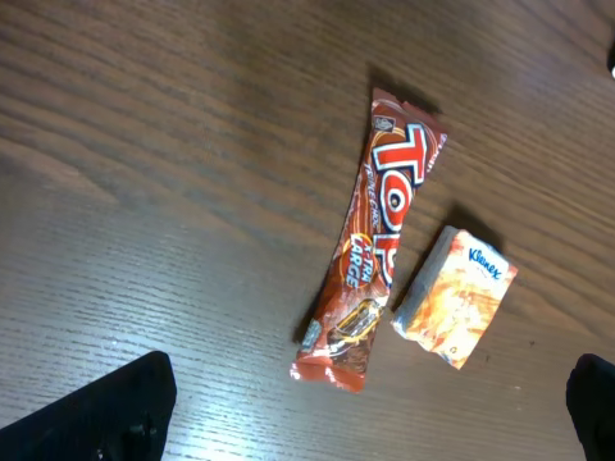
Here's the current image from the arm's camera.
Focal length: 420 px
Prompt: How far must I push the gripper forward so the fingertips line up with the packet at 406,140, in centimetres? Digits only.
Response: 15.2

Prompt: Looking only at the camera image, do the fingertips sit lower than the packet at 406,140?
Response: yes

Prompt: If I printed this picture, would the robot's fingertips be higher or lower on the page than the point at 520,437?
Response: higher

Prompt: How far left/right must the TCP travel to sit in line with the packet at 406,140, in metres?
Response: right 0.021

